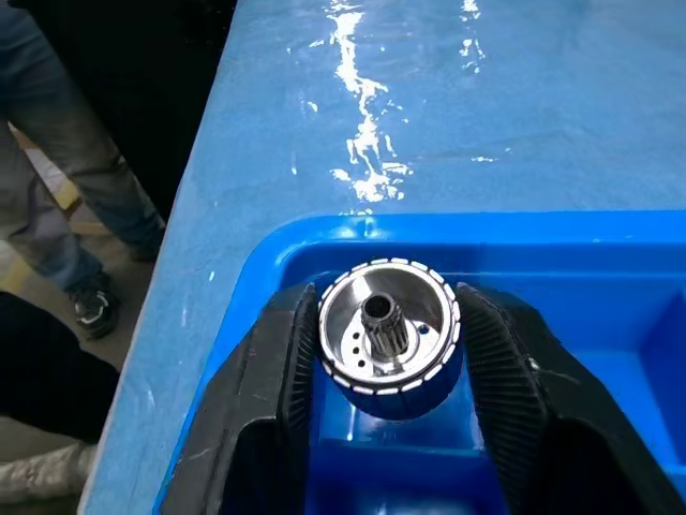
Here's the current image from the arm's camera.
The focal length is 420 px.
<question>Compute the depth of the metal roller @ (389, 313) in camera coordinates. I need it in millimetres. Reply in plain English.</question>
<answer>The metal roller @ (389, 313) appears at a camera distance of 88 millimetres.</answer>
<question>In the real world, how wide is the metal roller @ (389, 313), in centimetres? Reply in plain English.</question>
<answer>The metal roller @ (389, 313) has a width of 3.0 centimetres.</answer>
